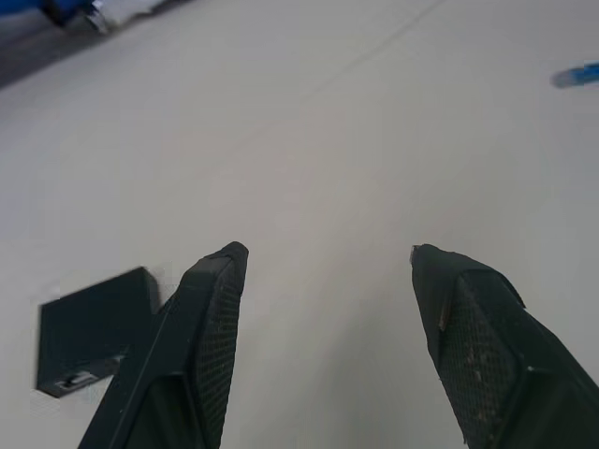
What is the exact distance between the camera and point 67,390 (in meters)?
0.179

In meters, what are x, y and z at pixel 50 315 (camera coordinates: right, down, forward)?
(-0.131, 0.047, 0.191)

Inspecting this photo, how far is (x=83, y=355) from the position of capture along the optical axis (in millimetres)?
175

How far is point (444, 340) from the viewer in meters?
0.080

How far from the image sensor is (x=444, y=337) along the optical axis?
8.0 cm

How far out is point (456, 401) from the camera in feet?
0.247

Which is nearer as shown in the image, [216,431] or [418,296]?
[216,431]

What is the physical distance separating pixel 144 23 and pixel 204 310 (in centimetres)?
52.3

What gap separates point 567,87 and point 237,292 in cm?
30.3

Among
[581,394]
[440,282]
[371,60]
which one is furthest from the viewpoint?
[371,60]

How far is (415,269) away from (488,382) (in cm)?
3.7

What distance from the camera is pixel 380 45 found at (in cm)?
34.9

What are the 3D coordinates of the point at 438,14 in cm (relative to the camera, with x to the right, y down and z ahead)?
(14.0, -21.6, 37.1)

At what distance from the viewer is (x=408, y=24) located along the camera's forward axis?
0.366 meters

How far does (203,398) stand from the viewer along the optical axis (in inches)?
2.48

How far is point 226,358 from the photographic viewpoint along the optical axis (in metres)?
0.077

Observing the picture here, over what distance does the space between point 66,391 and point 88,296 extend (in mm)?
47

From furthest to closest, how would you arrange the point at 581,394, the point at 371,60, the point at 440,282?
the point at 371,60 → the point at 440,282 → the point at 581,394

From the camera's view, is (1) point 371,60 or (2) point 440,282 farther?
(1) point 371,60

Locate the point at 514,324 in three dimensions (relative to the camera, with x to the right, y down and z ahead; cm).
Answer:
(3.6, 1.7, 6.2)

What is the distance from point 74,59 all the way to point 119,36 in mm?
62

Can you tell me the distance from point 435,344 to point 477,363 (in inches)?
0.71
